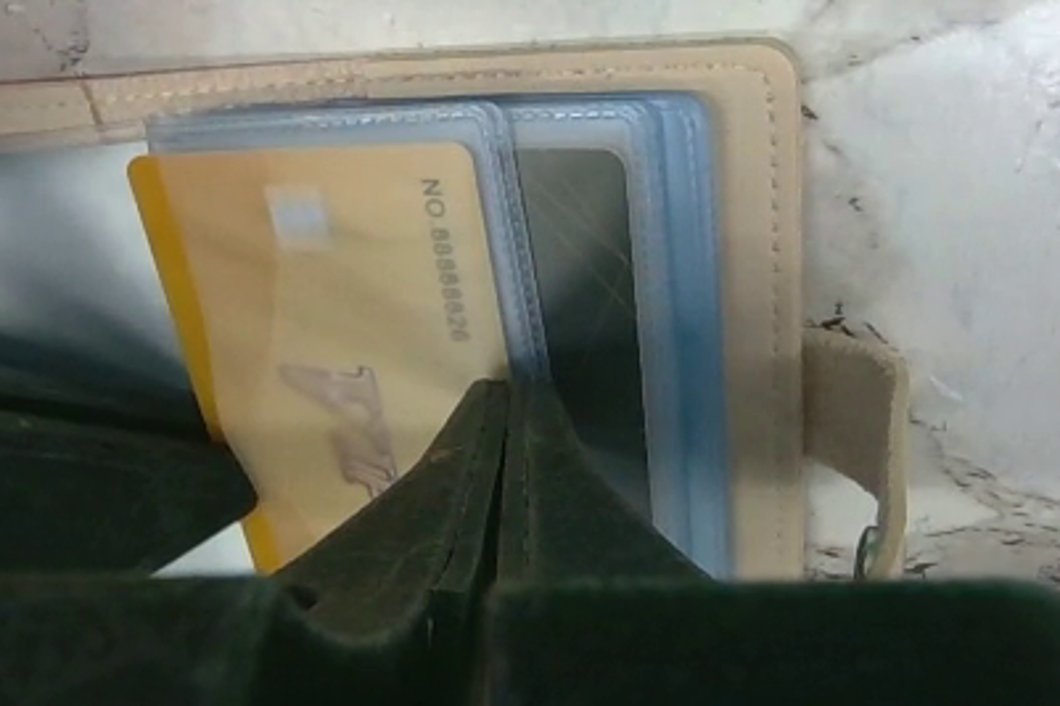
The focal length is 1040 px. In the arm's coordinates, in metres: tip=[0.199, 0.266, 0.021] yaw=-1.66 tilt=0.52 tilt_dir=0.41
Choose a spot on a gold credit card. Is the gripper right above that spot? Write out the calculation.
Gold credit card: at (329, 286)
Spot straight below the gripper: (538, 362)
Error right in the picture ≈ -0.028 m
Error up in the picture ≈ 0.015 m
Picture right, in the arm's axes = (cos(yaw), sin(yaw)) = (cos(-1.66), sin(-1.66)) = (-0.089, -0.996)
Picture up, in the arm's axes = (-sin(yaw), cos(yaw)) = (0.996, -0.089)
Move = error right * picture right + error up * picture up = -0.028 * (-0.089, -0.996) + 0.015 * (0.996, -0.089) = (0.017, 0.027) m
Target = tip + move = (0.199, 0.266) + (0.017, 0.027) = (0.216, 0.293) m
Length of the move = sqrt(0.017^2 + 0.027^2) = 0.032 m
Lined up (within 0.02 m)? 0.032 >= 0.02, so no
